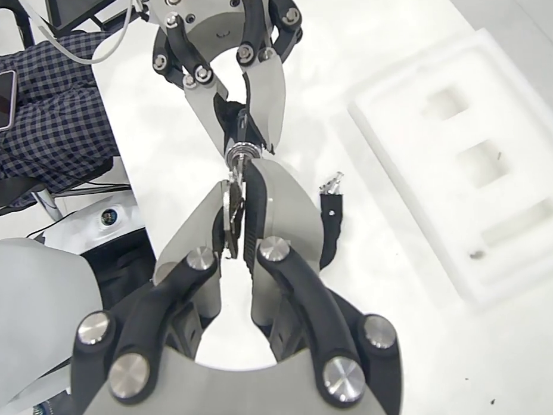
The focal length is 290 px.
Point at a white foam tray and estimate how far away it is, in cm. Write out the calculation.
Location: (490, 175)
Opposite edges: (420, 58), (551, 273)
Size in the image = sqrt((551 - 420)**2 + (273 - 58)**2) = 252 px
Real size ~ 31.5 cm
Depth = focal length * real size / size in the image = 290 * 31.5 / 252 = 36.2 cm
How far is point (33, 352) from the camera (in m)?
0.331
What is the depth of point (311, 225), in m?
0.096
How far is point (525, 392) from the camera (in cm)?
31.9
